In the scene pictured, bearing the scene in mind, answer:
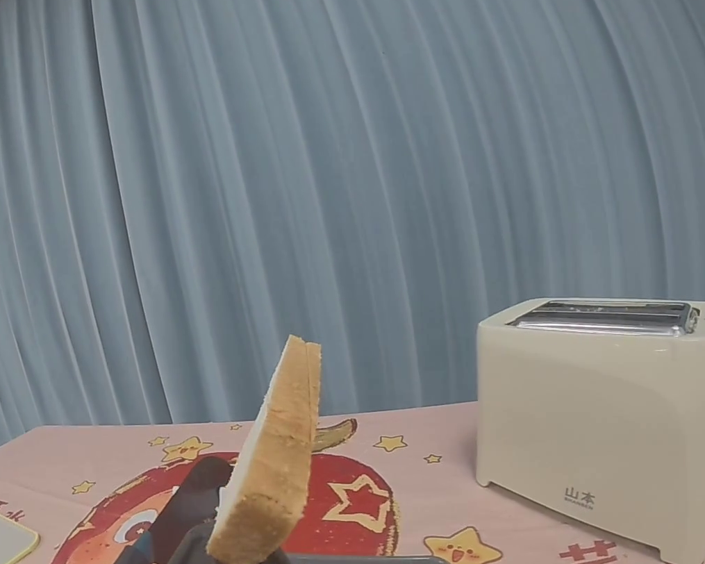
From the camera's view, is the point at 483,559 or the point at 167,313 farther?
the point at 167,313

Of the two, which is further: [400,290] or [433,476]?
[400,290]

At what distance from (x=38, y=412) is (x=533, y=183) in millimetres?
2125

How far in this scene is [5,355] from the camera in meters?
1.185

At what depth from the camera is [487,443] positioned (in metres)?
0.316

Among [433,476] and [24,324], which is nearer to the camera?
[433,476]

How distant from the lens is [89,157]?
3.418 feet

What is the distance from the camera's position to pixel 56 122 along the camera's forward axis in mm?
1044

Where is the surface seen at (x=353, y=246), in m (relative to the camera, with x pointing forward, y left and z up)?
(1.001, -0.005, 0.094)

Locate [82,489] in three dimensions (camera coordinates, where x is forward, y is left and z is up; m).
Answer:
(0.346, 0.358, -0.284)

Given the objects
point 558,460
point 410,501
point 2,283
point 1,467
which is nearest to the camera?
point 558,460

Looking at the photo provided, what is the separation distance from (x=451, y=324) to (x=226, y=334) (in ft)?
2.173

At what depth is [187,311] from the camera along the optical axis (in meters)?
1.092

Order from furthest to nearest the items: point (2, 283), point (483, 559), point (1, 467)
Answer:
point (2, 283) → point (1, 467) → point (483, 559)

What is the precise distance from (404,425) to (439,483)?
5.74 inches

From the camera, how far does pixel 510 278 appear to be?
99.0cm

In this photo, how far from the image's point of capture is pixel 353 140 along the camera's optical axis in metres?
0.986

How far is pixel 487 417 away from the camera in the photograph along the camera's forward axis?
12.34 inches

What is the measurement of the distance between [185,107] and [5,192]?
97.6 cm

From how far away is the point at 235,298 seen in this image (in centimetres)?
108.9

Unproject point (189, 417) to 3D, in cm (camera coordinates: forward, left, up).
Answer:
(107.9, 53.7, -46.1)

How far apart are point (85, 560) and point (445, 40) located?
1.278m

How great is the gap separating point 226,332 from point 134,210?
50.9 centimetres
